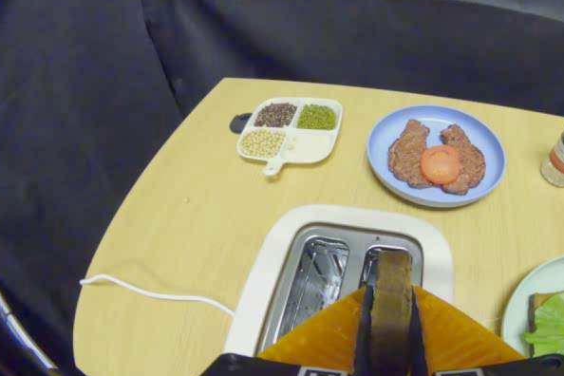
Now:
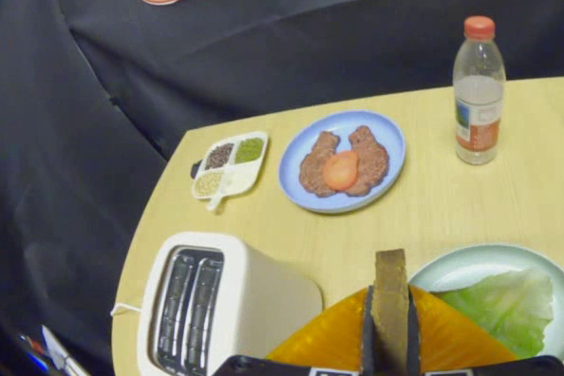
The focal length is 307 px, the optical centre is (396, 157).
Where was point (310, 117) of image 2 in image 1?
[393, 100]
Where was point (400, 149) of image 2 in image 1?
[498, 157]
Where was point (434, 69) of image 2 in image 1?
[508, 90]
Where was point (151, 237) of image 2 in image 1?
[164, 191]
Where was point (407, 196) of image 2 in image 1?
[501, 202]
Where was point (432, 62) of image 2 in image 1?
[507, 82]
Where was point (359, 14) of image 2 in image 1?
[462, 16]
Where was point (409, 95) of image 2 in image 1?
[490, 107]
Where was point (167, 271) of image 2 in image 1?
[287, 259]
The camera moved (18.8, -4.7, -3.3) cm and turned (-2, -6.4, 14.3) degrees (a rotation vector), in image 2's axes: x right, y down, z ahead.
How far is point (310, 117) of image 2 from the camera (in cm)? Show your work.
Same point in image 1: (393, 100)
Lens distortion: too large to triangulate
Depth: about 58.7 cm
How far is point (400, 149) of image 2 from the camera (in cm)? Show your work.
Same point in image 1: (498, 157)
Lens distortion: small
With the camera's turn undone = (498, 157) rotated by (2, 6.4, -14.3) degrees = (533, 115)
Disparity in x = 533 - 400 = 133 px
Pixels from centre = 533 - 396 = 137 px
Depth = (focal length * move right - pixels from centre * move ahead) / disparity = (307 * 18.8 - 137 * (-3.3)) / 133 = (5771.6 - (-452.1)) / 133 = 6223.7 / 133 = 46.8 cm
